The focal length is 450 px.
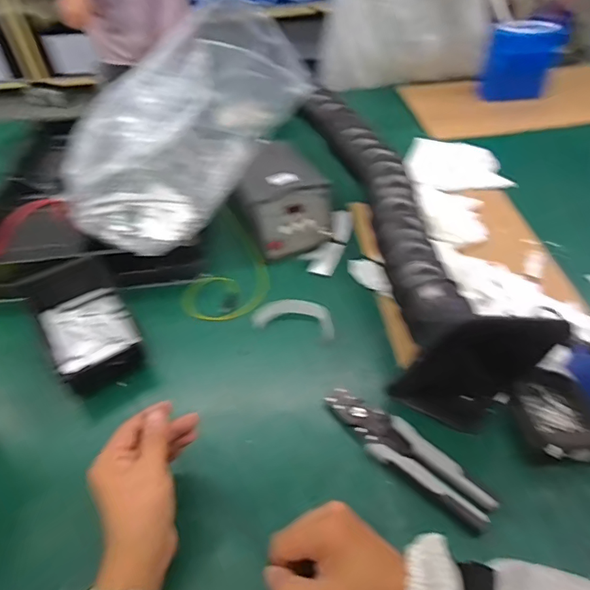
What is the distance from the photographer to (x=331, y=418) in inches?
19.87

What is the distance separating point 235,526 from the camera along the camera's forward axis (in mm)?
432

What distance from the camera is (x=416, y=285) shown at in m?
0.519

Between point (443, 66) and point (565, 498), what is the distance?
37.37 inches

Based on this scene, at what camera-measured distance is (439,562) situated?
35.5 centimetres

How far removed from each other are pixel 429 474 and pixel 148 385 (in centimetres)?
33.8

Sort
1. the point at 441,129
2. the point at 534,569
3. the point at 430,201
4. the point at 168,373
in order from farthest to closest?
1. the point at 441,129
2. the point at 430,201
3. the point at 168,373
4. the point at 534,569

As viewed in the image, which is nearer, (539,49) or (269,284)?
(269,284)

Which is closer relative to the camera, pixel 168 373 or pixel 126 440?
pixel 126 440

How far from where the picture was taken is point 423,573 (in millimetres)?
347

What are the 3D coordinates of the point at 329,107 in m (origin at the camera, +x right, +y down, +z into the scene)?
(0.061, -0.326, 0.791)

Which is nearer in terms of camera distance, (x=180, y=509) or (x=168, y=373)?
(x=180, y=509)

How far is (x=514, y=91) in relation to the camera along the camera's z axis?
1040mm

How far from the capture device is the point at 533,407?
510mm

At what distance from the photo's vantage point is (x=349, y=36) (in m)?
1.072

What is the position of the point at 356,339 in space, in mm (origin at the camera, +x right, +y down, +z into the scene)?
(80, 57, 591)

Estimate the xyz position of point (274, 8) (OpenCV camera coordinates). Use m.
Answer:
(-0.086, -1.203, 1.907)

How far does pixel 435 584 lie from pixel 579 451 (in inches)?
8.81

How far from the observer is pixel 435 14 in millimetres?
987

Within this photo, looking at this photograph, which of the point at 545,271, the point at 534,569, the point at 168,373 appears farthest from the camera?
the point at 545,271

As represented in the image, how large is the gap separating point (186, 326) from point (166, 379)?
0.272 feet

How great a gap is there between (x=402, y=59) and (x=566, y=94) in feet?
1.221

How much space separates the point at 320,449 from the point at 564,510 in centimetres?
23.8
